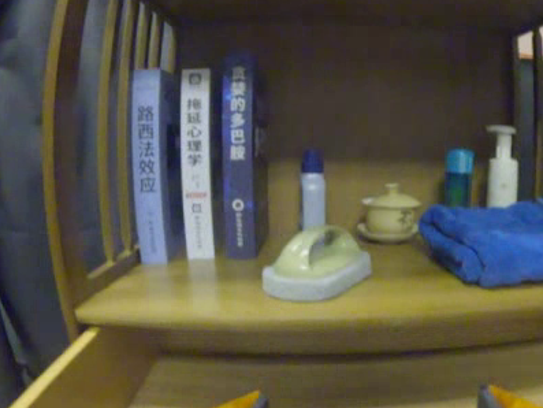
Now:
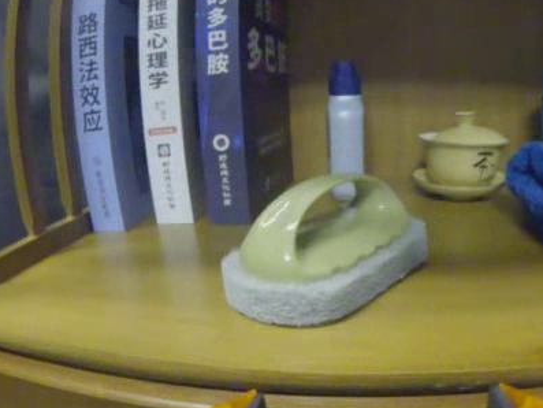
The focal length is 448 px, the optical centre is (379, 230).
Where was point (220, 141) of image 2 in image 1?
[237, 204]
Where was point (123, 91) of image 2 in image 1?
[166, 163]
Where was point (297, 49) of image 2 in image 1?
[275, 134]
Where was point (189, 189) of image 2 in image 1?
[213, 235]
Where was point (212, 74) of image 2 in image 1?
[234, 159]
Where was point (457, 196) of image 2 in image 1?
[387, 241]
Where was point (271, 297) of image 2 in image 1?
[295, 286]
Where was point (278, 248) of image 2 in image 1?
[297, 262]
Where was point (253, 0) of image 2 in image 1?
[256, 106]
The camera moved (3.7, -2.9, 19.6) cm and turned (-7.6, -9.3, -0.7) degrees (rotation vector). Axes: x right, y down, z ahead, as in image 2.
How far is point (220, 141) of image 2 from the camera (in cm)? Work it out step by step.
Match in image 1: (237, 204)
Lens distortion: too large to triangulate
Depth by eye ~ 31.0 cm
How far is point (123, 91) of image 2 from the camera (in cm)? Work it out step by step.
Match in image 1: (166, 163)
Lens distortion: too large to triangulate
Depth by eye ~ 29.3 cm
